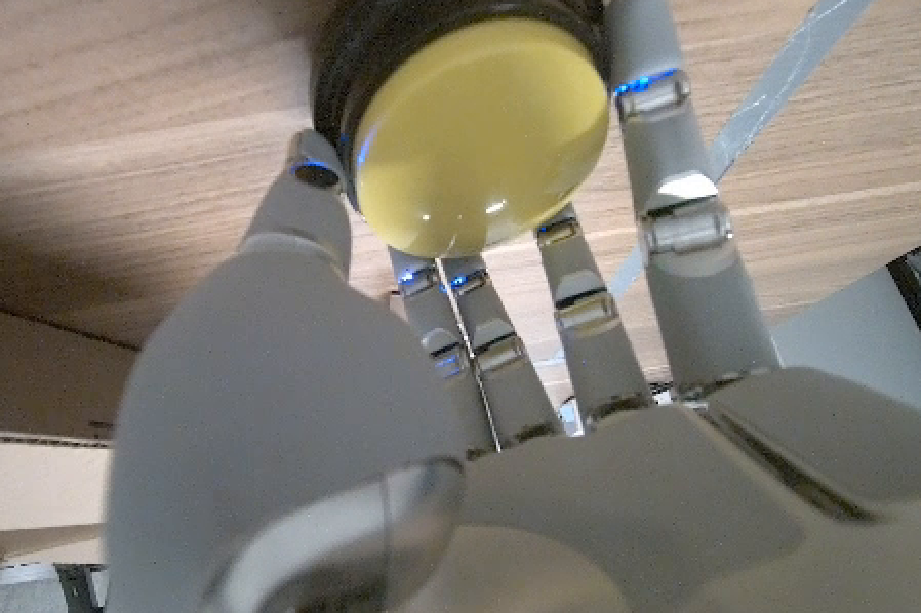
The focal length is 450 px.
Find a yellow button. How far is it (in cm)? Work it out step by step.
Position in the image: (481, 136)
Opposite edges: (356, 188), (601, 84)
Apparent size = sqrt((601 - 356)^2 + (188 - 84)^2) = 266 px
Actual size ≈ 6.3 cm
Distance from the camera = focal length * actual size / apparent size = 450 * 6.3 / 266 = 10.7 cm
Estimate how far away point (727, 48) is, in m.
0.148
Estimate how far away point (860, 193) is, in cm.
24.3
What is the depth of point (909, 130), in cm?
19.9
